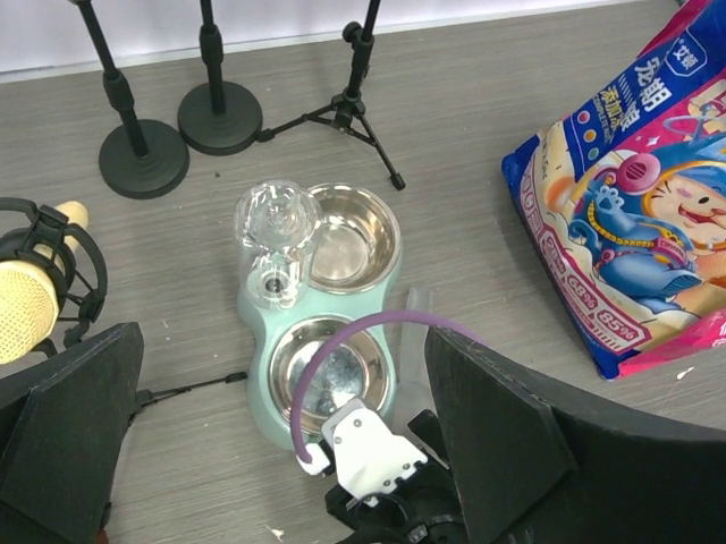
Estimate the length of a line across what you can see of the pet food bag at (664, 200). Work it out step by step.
Physical size: about 27.6 cm
Edge pixels: (622, 72), (713, 345)
Apparent size = sqrt((713 - 622)^2 + (345 - 72)^2) = 288 px
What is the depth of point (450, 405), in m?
0.126
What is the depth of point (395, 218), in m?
0.555
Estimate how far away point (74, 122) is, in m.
0.633
